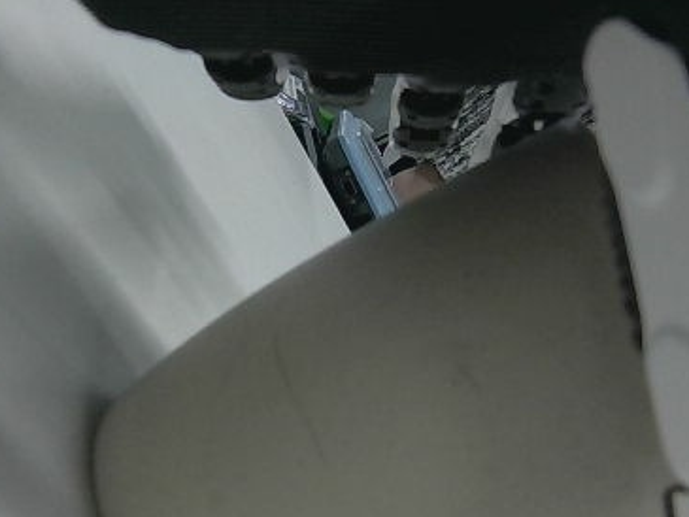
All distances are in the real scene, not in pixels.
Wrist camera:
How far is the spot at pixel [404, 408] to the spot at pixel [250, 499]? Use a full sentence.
The distance separating the spot at pixel [404, 408] and the spot at pixel [250, 499] is roughly 3.2 centimetres.
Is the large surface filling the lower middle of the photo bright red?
No, it's greyish beige.
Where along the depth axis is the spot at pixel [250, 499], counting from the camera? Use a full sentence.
The camera sees the spot at pixel [250, 499] at a depth of 14.5 centimetres.
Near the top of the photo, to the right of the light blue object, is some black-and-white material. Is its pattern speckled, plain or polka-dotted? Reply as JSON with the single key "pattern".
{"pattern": "speckled"}
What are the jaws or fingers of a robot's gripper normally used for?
Grasping and holding objects
